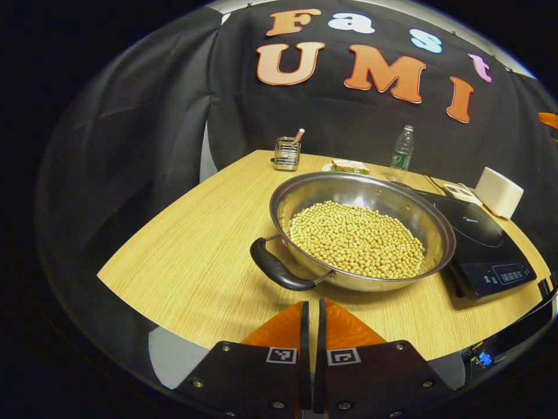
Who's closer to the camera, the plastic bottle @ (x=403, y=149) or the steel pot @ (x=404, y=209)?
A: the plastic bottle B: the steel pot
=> B: the steel pot
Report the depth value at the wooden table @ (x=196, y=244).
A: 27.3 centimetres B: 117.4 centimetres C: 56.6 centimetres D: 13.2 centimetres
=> A: 27.3 centimetres
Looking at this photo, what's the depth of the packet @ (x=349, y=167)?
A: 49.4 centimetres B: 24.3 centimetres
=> A: 49.4 centimetres
